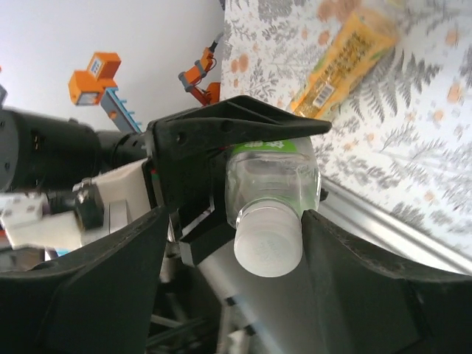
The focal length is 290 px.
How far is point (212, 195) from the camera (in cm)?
22.0
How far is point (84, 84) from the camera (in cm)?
65.0
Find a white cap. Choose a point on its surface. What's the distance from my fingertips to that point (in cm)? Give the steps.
Where the fingertips would meet: at (234, 213), depth ≈ 14.9 cm
White cap: at (268, 241), depth ≈ 12.9 cm
Ahead = object depth − fingertip depth = 12.9 − 14.9 = -2.0 cm
Right of the fingertips ≈ 1.5 cm
Down from the fingertips ≈ 1.0 cm
Straight-line distance = √(ahead² + right² + down²) = √((-2.0)² + 1.5² + 1.0²) = 2.7 cm
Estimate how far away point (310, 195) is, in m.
0.166
